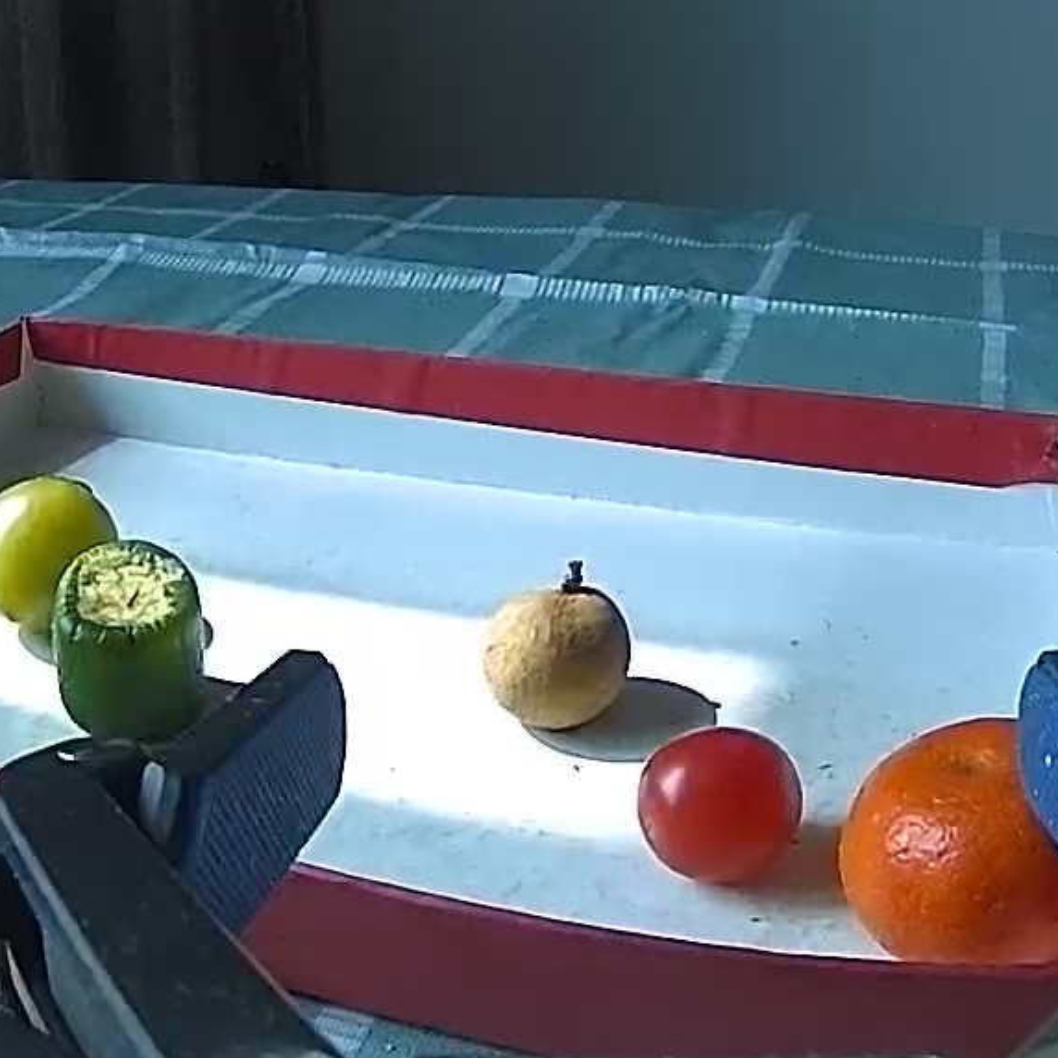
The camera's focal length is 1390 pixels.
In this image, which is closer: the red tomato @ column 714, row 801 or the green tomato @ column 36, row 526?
The red tomato.
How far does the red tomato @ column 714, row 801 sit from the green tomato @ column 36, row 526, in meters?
About 0.161 m.
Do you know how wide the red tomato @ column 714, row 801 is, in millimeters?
About 27 mm.
